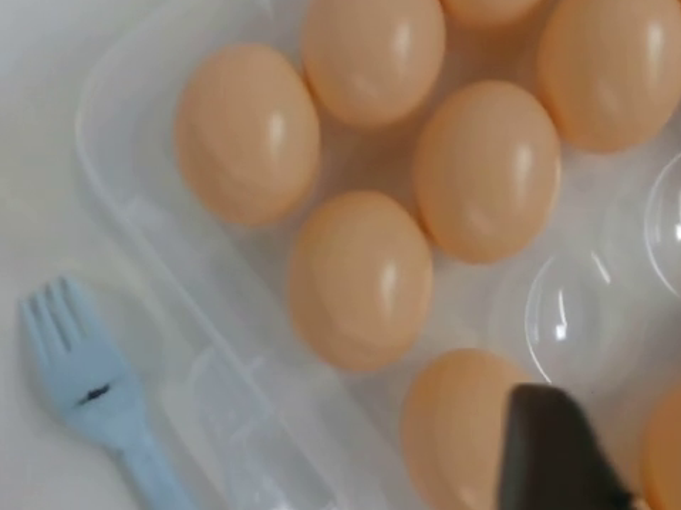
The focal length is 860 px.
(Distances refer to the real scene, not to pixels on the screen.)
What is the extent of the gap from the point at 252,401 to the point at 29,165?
11.2 cm

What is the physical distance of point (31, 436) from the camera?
290 mm

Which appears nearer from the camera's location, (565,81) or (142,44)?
(565,81)

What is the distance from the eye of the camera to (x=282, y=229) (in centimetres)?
29.1

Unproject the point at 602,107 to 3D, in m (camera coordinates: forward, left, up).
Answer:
(0.240, -0.072, 0.041)

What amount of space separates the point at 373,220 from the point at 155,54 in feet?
0.366

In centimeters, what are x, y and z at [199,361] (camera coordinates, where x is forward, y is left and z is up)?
(29.1, 4.7, -3.6)

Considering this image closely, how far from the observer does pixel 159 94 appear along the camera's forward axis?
0.299 m

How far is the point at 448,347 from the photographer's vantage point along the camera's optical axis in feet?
0.938

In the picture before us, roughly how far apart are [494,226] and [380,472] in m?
0.096

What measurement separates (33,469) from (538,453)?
23.9 cm

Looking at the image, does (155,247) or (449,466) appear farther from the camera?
(155,247)

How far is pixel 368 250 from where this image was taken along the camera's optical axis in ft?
0.780

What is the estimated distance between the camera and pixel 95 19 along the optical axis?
11.93 inches

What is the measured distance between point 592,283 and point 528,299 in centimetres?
2.1

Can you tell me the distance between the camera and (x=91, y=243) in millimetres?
296

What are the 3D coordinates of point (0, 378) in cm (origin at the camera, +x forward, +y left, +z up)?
(29.3, 11.4, -4.2)

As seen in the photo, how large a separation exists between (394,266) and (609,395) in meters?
0.094

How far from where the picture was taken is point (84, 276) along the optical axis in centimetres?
29.4

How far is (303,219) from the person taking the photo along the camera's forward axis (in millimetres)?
290
